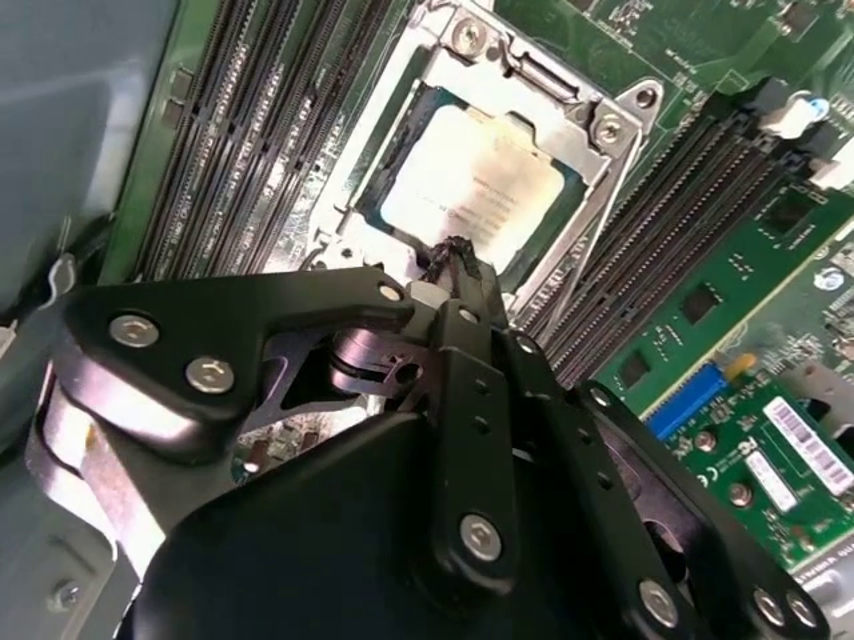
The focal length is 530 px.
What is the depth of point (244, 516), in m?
0.061
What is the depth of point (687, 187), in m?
0.155
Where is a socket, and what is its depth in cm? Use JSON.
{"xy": [609, 127], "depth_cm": 14.6}
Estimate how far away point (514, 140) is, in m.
0.146
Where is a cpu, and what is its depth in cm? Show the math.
Position in the image: (469, 182)
Opposite edges: (412, 149), (538, 223)
Apparent size = √((538 − 412)² + (223 − 149)²) = 146 px
Physical size ≈ 4.3 cm
Depth = focal length × physical size ÷ apparent size = 530 × 4.3 ÷ 146 = 15.6 cm
